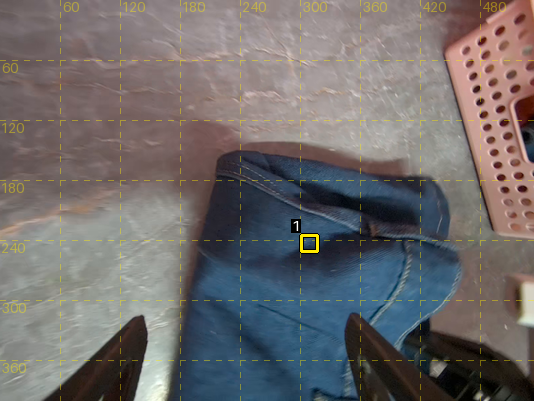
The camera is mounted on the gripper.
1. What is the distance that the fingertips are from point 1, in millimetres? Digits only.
102
